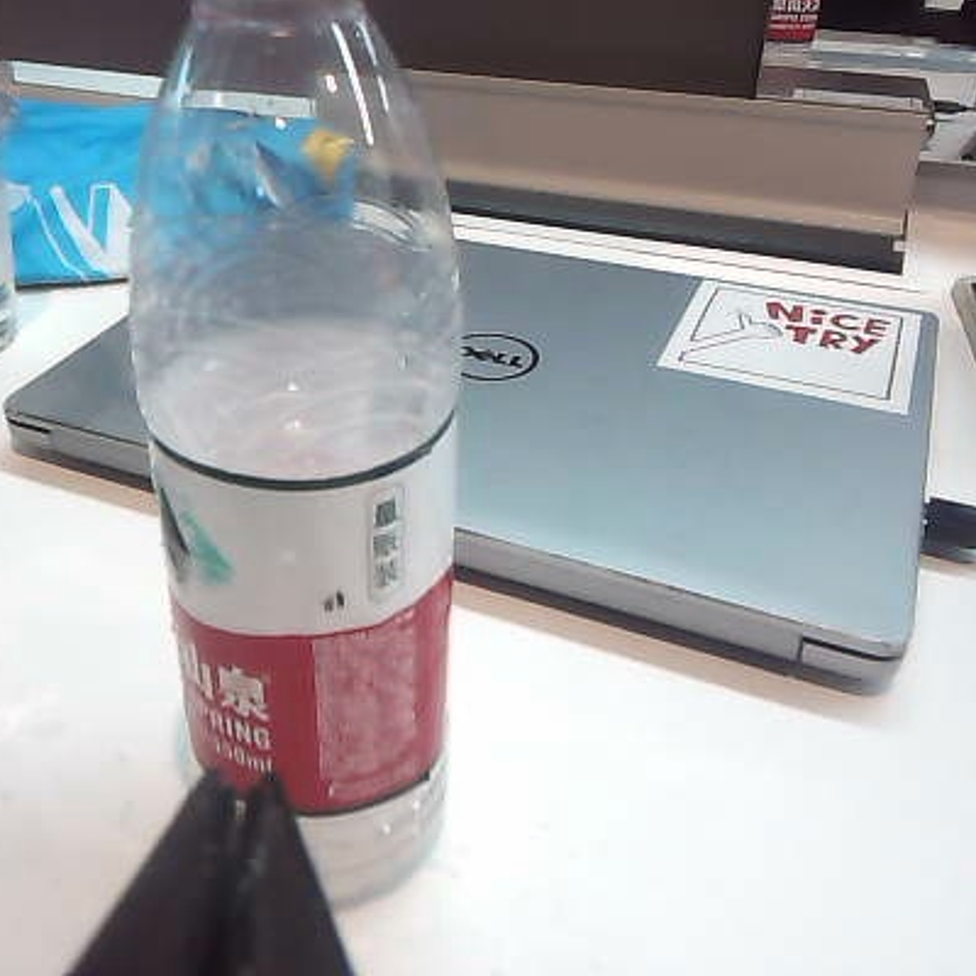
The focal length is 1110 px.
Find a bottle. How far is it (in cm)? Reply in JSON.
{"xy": [294, 318], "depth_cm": 18.3}
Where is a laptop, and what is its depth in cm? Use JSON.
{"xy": [694, 450], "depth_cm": 38.7}
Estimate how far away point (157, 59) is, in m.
0.84
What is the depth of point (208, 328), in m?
0.19
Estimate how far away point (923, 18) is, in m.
1.51
